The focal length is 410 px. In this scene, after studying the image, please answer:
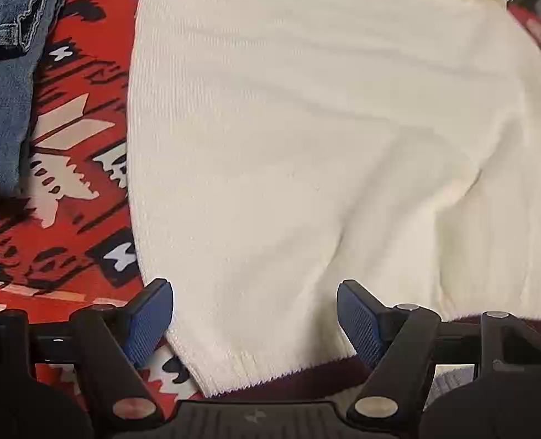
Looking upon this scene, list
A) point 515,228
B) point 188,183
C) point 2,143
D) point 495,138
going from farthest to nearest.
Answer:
point 495,138 → point 515,228 → point 188,183 → point 2,143

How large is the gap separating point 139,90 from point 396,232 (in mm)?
162

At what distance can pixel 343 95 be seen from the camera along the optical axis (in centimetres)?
25.5

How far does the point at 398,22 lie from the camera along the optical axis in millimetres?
321

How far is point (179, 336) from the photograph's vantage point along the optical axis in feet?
0.538

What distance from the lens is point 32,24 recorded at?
19.4 cm

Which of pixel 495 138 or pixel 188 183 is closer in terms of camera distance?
pixel 188 183

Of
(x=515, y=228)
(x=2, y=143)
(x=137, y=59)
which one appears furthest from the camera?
(x=515, y=228)

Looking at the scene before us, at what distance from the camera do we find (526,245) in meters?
0.243

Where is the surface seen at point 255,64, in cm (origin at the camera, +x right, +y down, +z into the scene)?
(-0.9, -9.7, 24.6)

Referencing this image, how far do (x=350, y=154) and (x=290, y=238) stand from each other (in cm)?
6.7

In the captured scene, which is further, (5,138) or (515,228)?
(515,228)

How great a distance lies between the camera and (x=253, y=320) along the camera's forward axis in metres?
0.179

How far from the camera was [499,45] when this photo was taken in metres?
0.361

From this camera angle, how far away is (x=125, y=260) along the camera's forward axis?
0.591ft

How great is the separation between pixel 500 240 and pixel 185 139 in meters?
0.204

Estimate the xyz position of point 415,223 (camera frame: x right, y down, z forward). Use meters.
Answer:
(0.083, 0.003, 0.225)

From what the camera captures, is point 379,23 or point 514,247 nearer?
point 514,247

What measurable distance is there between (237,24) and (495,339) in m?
0.250

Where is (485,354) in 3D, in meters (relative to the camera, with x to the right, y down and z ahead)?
(0.047, 0.030, 0.077)

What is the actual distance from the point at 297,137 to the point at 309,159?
0.051ft

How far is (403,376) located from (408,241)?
0.156 m

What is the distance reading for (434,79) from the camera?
29.5 centimetres
